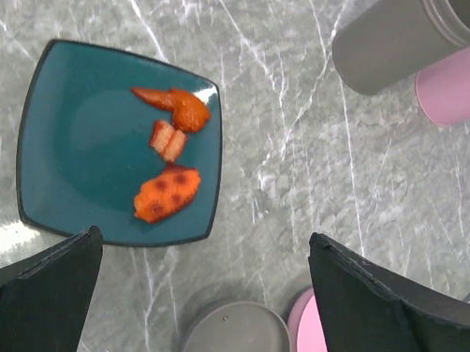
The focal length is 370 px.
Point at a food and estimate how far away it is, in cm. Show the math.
Pixel: (162, 196)
Edge pixels: (135, 216), (196, 171)
Span in pixels = √((196 - 135)² + (216 - 171)²) = 76 px
Real span ≈ 7.5 cm
Distance = focal length · real span / span in pixels = 370 · 7.5 / 76 = 36.5 cm
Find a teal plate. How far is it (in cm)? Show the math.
Pixel: (85, 156)
Edge pixels: (19, 128), (220, 166)
Span in pixels = √((220 - 19)² + (166 - 128)²) = 205 px
Real span ≈ 18.7 cm
Distance = focal length · real span / span in pixels = 370 · 18.7 / 205 = 33.8 cm
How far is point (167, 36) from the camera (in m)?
0.40
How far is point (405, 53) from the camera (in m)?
0.43
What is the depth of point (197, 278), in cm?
37.4
